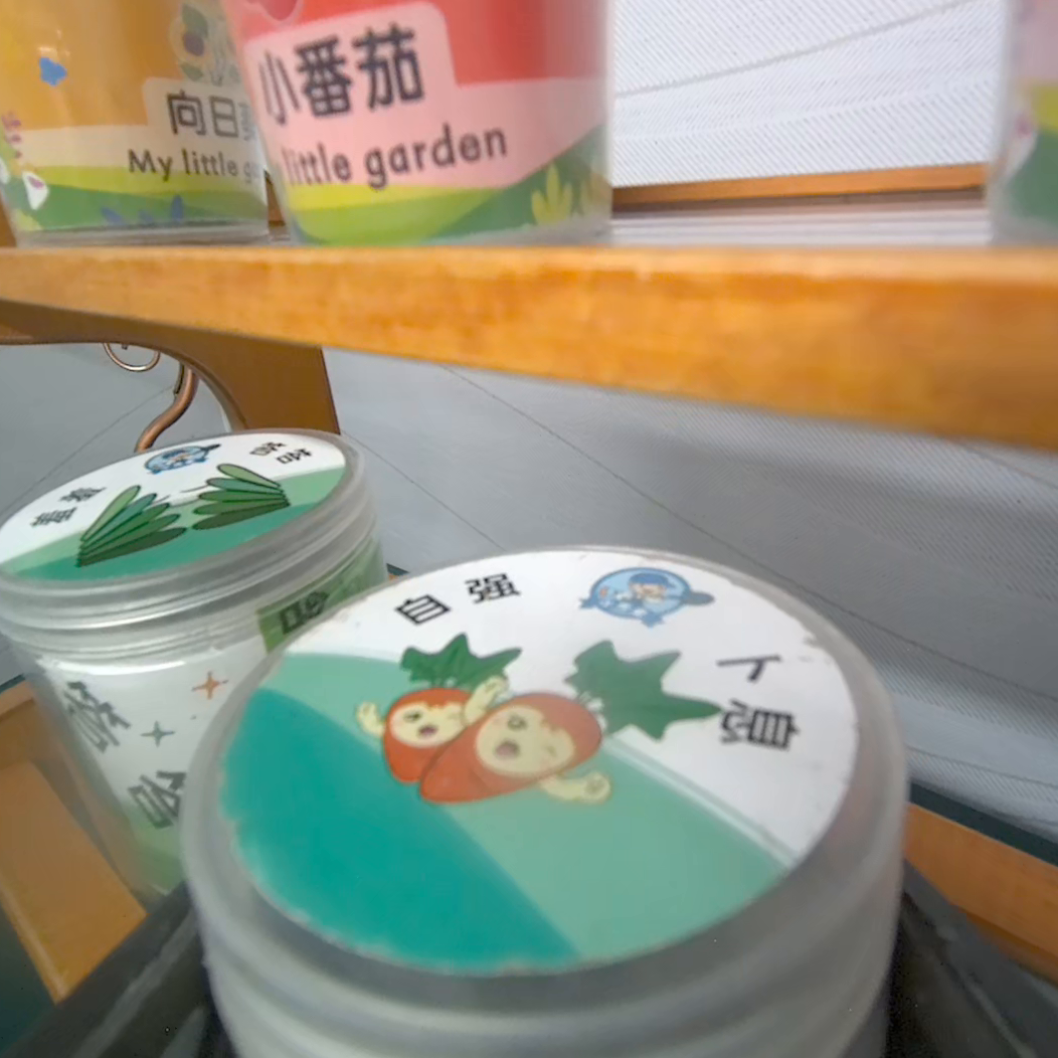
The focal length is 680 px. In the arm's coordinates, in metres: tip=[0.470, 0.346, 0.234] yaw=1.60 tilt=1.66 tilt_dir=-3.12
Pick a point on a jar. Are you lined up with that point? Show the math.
Jar: at (546, 818)
Spot straight below the gripper: (544, 888)
Error right in the picture: about 0.003 m
Error up in the picture: about -0.017 m (measured in the arm's xy plane; from this camera angle, the point appears above the landing spot)
Picture right, in the arm's axes = (cos(yaw), sin(yaw)) = (cos(1.60), sin(1.60)) = (-0.029, 1.000)
Picture up, in the arm's axes = (-sin(yaw), cos(yaw)) = (-1.000, -0.029)
Move = error right * picture right + error up * picture up = 0.003 * (-0.029, 1.000) + (-0.017) * (-1.000, -0.029) = (0.017, 0.003) m
New position = tip + move = (0.470, 0.346) + (0.017, 0.003) = (0.487, 0.349) m
Length of the move = sqrt(0.017^2 + 0.003^2) = 0.017 m
Lined up (within 0.02 m)? 0.017 < 0.02, so yes
